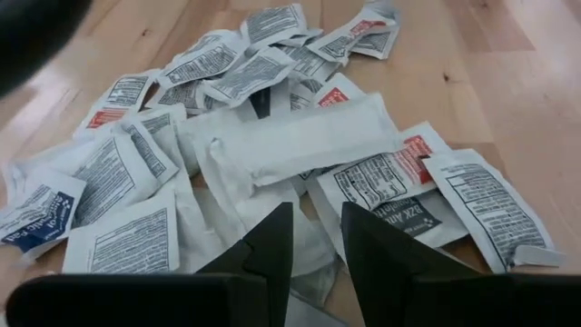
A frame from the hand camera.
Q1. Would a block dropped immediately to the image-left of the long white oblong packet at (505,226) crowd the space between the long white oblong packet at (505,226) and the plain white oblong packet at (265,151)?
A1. yes

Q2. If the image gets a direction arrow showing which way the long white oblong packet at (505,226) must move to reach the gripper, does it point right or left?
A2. left

